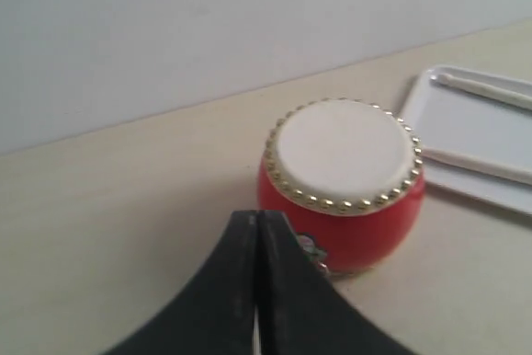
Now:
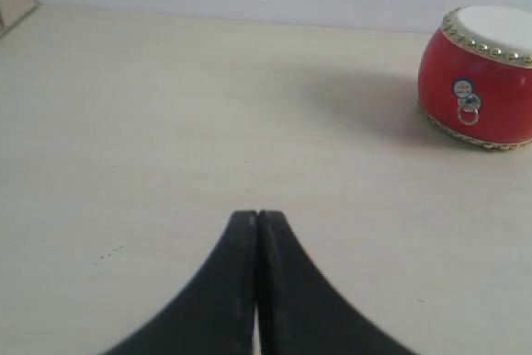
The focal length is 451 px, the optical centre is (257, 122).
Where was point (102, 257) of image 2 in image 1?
out of view
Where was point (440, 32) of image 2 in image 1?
[265, 170]
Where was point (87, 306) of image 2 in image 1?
out of view
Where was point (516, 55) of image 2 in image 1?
[349, 204]
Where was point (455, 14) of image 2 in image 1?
[274, 143]
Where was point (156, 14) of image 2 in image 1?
out of view
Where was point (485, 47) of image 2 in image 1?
[313, 198]
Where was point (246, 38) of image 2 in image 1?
[62, 174]
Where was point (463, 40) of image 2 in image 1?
[289, 189]
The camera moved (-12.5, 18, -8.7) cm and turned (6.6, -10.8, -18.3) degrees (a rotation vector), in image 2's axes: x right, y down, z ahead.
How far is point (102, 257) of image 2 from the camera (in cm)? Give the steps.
In image 1: out of view, so can't triangulate
Estimated depth ≈ 32.4 cm
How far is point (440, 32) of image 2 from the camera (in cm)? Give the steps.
In image 1: (265, 170)
Lens distortion: small
Without the rotation = (265, 170) rotated by (-6.6, 10.8, 18.3) degrees = (326, 238)
Shift in y = 238 - 32 = 206 px
Pixels from centre = 238 - 122 = 116 px
Depth = (focal length · move down - pixels from centre · move ahead) / shift = (451 · 18 - 116 · (-8.7)) / 206 = (8118 - (-1009.2)) / 206 = 9127.2 / 206 = 44.3 cm
